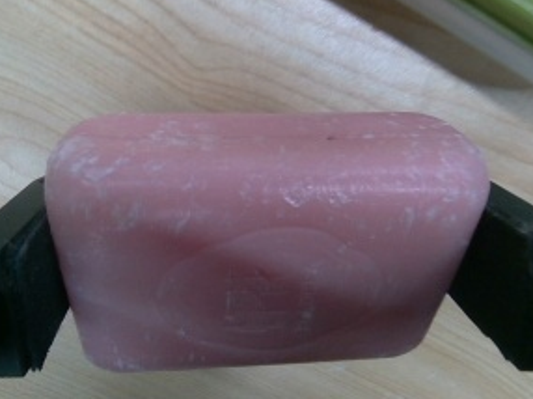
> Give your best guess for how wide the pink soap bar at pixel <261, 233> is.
4.8 cm
